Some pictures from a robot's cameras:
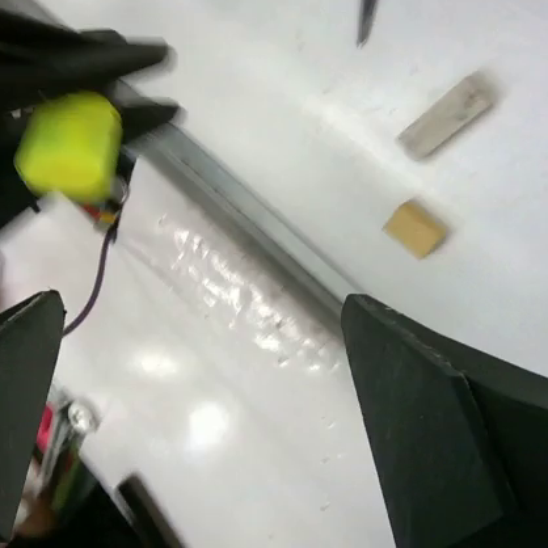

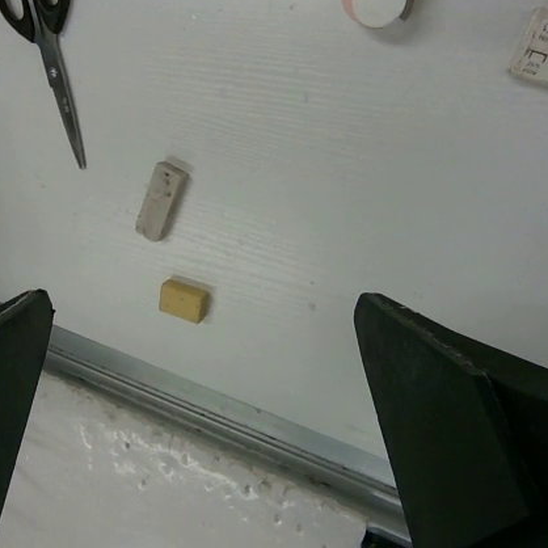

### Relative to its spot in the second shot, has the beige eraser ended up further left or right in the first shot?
right

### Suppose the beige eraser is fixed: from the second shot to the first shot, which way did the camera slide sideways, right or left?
left

